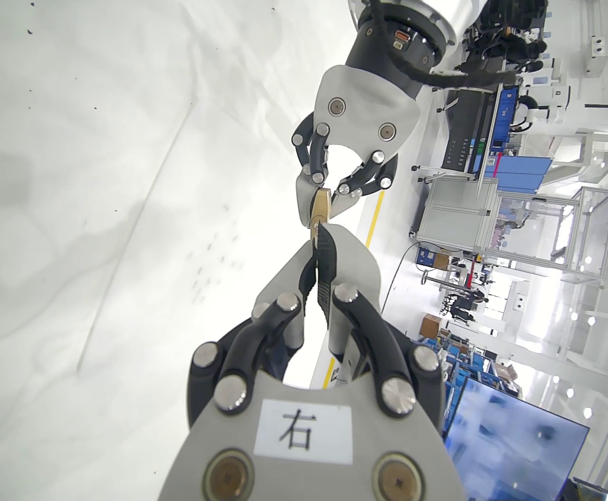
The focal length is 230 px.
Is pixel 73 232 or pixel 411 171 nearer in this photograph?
pixel 73 232

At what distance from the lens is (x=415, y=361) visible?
0.067 meters

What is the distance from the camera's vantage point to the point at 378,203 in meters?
2.178

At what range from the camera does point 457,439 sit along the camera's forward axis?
154.1cm

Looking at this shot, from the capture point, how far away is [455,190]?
2.812 m

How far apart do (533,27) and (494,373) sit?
19.340 feet

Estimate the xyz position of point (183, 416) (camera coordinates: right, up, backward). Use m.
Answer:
(-0.165, -0.233, -0.278)

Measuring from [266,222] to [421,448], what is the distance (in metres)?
0.289

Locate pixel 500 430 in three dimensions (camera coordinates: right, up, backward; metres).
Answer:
(1.335, -1.325, -1.424)

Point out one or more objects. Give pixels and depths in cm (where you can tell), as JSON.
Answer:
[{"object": "padlock", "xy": [321, 203], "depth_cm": 16.2}, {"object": "key", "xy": [313, 234]}]

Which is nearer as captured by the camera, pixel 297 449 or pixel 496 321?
pixel 297 449

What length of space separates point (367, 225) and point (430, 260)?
1876 millimetres

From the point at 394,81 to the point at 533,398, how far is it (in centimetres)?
756.9

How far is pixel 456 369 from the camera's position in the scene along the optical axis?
13.031 ft

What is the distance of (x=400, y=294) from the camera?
3.304 meters

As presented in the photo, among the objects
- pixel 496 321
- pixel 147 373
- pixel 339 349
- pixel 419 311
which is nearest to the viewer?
pixel 339 349

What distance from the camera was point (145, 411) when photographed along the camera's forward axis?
0.241 metres

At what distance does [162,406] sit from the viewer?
255mm
